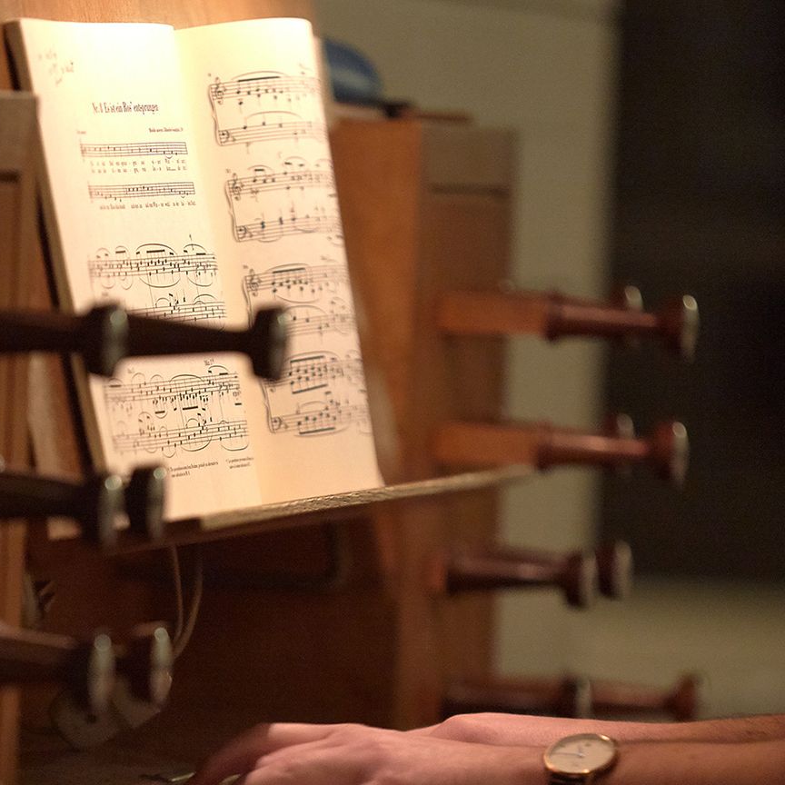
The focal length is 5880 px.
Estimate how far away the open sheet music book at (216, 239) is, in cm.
311.8
